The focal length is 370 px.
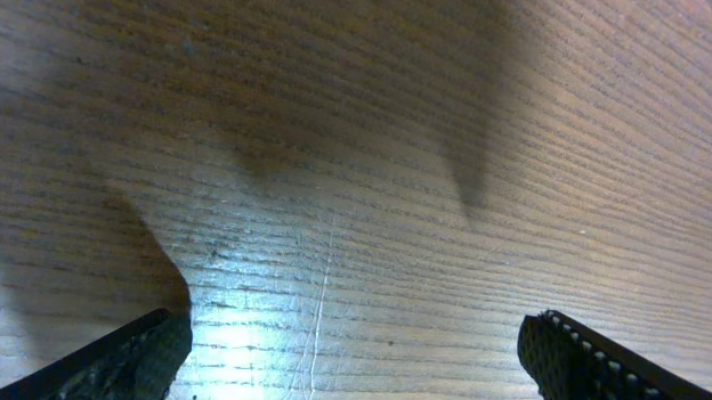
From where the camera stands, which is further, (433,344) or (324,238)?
(433,344)

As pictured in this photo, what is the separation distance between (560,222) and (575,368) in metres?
0.073

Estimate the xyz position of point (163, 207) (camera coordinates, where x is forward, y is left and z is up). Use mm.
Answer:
(90, 47, -2)

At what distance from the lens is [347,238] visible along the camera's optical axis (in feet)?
0.361

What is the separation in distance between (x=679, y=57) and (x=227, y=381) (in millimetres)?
191

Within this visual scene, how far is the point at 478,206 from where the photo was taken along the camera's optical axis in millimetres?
123

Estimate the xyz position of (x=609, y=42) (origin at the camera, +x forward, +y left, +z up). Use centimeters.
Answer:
(11.9, -8.3, 5.1)

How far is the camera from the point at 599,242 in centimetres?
15.2

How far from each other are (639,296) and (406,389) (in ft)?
0.412

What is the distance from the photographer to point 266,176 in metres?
0.096

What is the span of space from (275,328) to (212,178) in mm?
50

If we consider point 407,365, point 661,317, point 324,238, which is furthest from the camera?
point 661,317

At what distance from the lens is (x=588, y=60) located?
11.9 centimetres

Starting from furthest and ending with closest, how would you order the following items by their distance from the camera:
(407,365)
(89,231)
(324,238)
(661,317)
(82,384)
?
1. (661,317)
2. (407,365)
3. (324,238)
4. (89,231)
5. (82,384)

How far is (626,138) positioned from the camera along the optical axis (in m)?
0.137

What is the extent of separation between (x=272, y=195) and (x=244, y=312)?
36 millimetres

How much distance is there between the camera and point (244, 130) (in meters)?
0.090

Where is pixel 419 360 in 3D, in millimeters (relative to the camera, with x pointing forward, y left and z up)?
(138, -24, -60)

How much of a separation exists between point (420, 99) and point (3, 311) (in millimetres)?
114

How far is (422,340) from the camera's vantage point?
135 millimetres

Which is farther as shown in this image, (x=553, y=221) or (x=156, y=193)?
(x=553, y=221)

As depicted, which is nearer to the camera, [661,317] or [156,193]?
[156,193]

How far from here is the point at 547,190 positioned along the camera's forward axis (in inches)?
5.19
